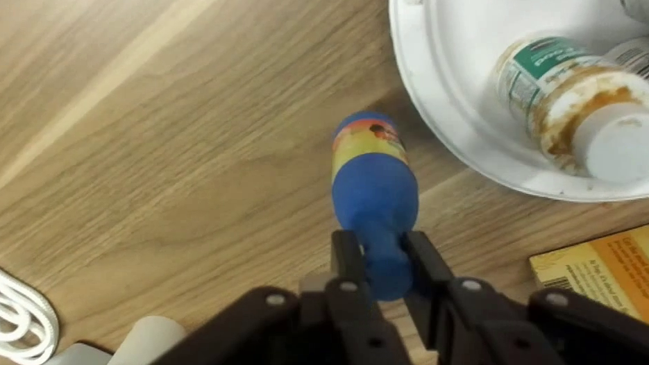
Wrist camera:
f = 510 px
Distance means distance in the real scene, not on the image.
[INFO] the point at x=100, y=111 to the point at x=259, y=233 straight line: 12 centimeters
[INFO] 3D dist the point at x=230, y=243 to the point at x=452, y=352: 22 centimeters
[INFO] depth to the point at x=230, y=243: 32 centimeters
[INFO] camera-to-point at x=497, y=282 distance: 33 centimeters
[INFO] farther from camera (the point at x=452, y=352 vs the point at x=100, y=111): The point at x=100, y=111
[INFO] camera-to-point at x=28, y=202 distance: 32 centimeters
